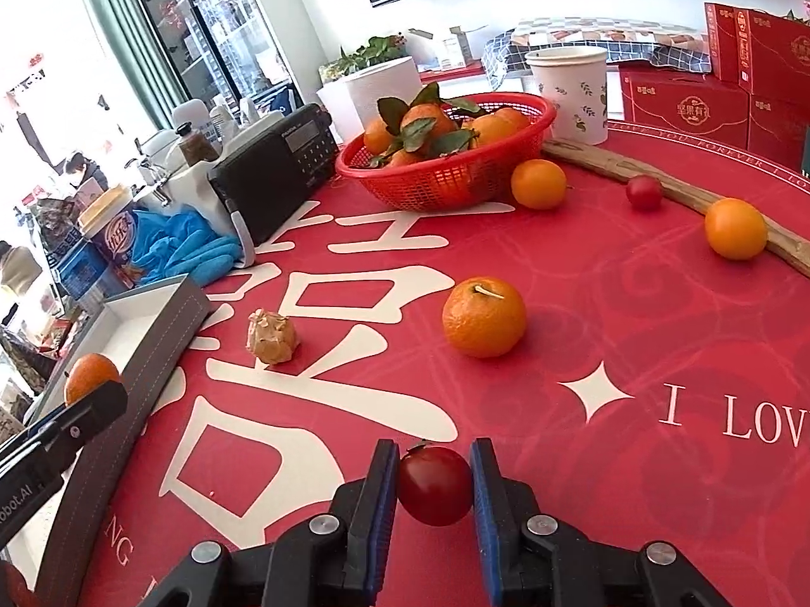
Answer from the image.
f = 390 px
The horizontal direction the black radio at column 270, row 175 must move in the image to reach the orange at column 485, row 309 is right.
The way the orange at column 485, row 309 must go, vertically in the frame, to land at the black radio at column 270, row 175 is up.
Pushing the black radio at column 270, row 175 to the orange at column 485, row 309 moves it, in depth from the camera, closer
